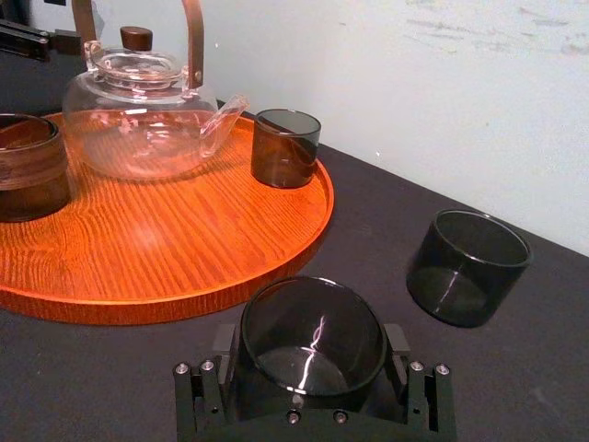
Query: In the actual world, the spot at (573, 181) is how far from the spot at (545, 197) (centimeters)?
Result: 2.8
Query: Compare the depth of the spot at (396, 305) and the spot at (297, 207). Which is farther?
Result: spot at (297, 207)
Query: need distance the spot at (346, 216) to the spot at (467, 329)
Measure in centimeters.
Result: 14.7
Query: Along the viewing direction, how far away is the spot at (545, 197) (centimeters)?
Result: 36.4
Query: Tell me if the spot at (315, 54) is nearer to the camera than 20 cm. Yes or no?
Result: No.
